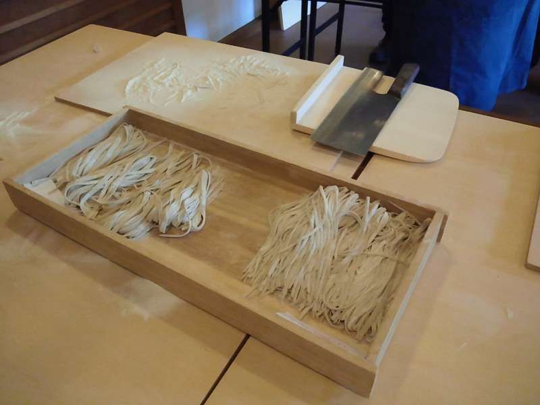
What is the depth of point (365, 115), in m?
1.044
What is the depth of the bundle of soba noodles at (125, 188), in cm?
89.3
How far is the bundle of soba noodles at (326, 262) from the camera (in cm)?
72.6
